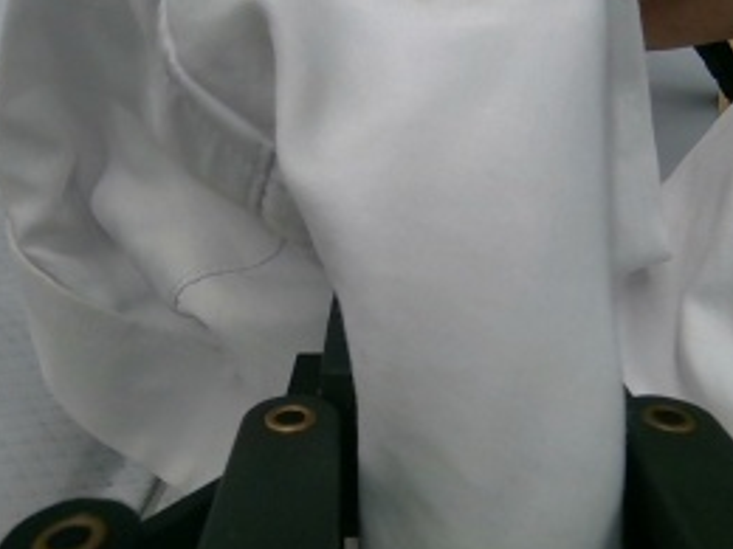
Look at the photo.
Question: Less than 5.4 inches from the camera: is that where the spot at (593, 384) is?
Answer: Yep

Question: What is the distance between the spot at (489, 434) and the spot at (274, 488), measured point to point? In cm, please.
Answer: 2.4 centimetres

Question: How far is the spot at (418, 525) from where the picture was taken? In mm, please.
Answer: 69 millimetres

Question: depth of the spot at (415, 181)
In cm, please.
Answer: 6.9 centimetres

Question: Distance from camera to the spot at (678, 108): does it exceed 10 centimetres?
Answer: Yep

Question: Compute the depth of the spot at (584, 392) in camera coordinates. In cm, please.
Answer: 6.7 centimetres

